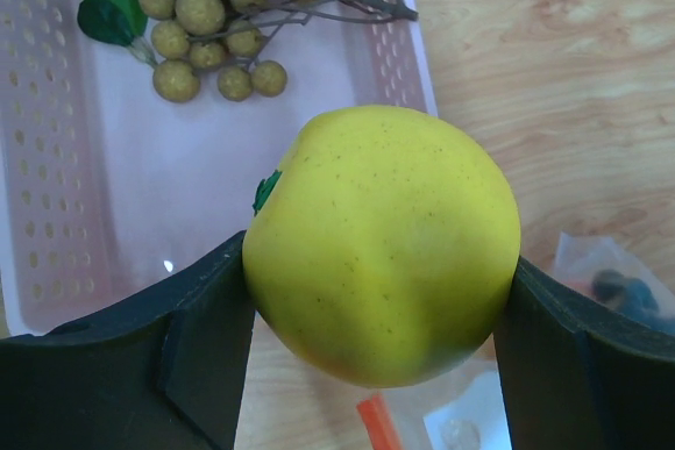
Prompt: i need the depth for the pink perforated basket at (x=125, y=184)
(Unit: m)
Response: 0.287 metres

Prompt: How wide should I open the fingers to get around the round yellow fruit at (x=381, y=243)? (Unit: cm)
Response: 6.8 centimetres

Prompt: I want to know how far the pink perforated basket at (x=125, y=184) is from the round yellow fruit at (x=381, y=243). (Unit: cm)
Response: 24.7 centimetres

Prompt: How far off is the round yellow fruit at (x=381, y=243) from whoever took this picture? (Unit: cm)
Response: 10.2 centimetres

